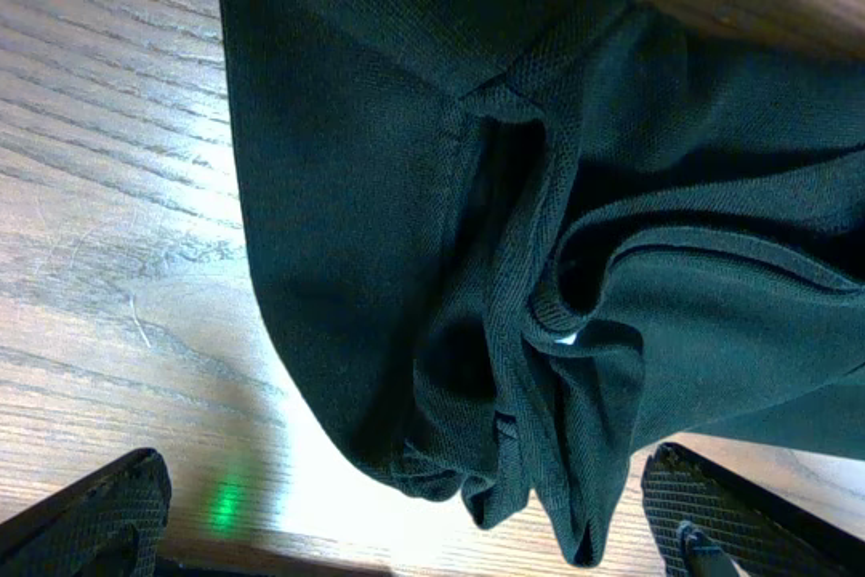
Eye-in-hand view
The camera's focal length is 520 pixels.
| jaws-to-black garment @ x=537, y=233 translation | right by 34 mm, then up by 26 mm, then forward by 57 mm |
